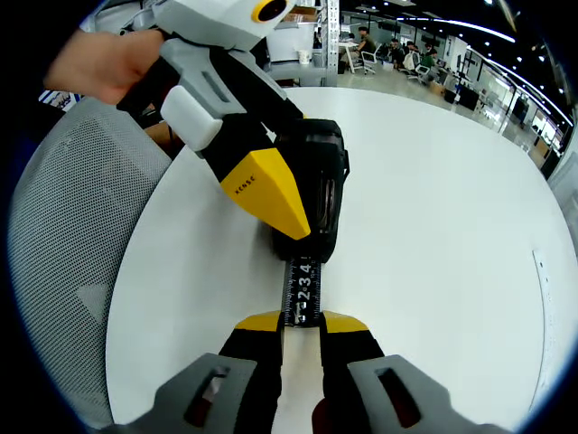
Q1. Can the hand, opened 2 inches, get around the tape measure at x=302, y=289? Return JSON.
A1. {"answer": true}

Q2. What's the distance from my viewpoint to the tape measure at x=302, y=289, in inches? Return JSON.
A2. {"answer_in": 4.6}

